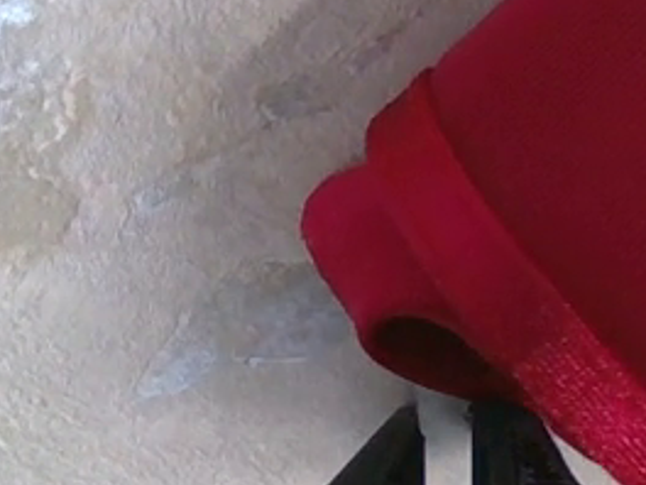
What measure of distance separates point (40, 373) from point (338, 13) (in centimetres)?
6.2

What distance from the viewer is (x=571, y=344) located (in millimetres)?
91

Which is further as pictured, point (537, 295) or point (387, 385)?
point (387, 385)

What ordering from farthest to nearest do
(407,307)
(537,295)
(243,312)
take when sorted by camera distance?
(243,312) > (407,307) > (537,295)

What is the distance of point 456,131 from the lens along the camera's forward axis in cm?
9.6

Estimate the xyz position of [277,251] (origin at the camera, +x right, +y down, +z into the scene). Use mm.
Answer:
(-5, 1, 132)

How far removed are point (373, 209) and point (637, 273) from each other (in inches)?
1.31

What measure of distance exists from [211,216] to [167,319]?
0.017 metres

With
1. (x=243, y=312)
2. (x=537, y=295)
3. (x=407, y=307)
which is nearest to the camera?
(x=537, y=295)

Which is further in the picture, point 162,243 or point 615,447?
point 162,243

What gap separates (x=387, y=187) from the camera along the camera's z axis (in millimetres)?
98

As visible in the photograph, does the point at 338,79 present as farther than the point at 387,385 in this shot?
No

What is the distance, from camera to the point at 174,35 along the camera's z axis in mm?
115

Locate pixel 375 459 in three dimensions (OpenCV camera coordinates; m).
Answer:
(0.006, 0.025, 0.122)

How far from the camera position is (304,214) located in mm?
127

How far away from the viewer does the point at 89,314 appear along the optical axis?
0.449 feet

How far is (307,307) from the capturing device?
0.137 m

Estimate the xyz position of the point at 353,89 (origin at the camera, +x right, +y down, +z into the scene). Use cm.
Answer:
(0.4, -1.7, 12.0)

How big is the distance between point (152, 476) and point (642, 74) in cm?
9.4

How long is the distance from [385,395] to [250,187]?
0.038m

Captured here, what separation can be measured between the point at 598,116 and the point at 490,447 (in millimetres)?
50

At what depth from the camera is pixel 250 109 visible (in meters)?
0.121

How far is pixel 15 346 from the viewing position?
13.9 centimetres
